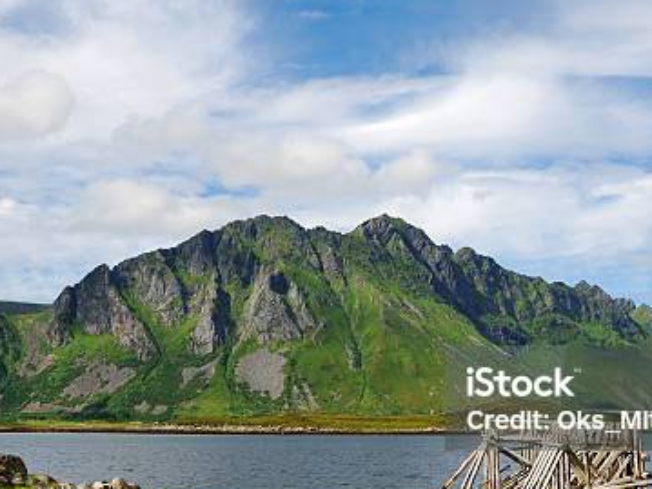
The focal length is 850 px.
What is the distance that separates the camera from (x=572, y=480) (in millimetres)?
52410

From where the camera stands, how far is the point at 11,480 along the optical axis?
54.4m

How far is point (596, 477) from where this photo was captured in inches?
1968

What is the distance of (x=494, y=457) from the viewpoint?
57109 millimetres

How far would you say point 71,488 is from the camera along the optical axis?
51269 mm

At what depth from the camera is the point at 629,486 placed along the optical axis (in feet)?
141
